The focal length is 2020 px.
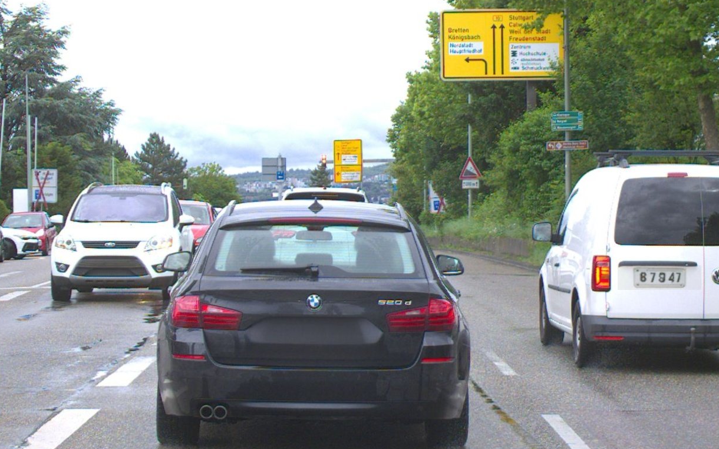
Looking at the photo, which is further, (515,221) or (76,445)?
(515,221)

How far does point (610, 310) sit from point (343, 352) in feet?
21.3

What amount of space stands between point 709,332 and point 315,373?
6.63 meters

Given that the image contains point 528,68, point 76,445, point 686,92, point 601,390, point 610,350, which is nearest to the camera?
point 76,445

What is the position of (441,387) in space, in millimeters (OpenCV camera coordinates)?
(441, 869, 10848)

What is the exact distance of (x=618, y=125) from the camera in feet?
171

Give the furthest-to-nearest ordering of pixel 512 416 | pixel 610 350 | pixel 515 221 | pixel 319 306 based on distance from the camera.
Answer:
pixel 515 221
pixel 610 350
pixel 512 416
pixel 319 306

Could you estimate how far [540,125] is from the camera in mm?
53980

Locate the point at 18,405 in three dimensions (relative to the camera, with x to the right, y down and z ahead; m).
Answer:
(-2.42, 1.28, 14.34)

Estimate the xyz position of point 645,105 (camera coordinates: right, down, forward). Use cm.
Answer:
(734, -304, 5195)

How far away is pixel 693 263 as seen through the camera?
16.7m

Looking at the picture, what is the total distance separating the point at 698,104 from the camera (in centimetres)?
4672

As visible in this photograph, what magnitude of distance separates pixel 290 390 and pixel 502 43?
1867 inches

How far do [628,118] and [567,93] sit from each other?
1770 mm

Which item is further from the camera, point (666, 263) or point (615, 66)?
point (615, 66)

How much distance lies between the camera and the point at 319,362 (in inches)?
424

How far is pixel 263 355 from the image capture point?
10.8 meters

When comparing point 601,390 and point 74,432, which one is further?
point 601,390

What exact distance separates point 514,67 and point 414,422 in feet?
155

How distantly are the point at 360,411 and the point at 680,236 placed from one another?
6.56 metres

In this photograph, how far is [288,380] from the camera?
10.7m

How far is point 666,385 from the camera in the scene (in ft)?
53.7

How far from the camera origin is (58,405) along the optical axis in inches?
562
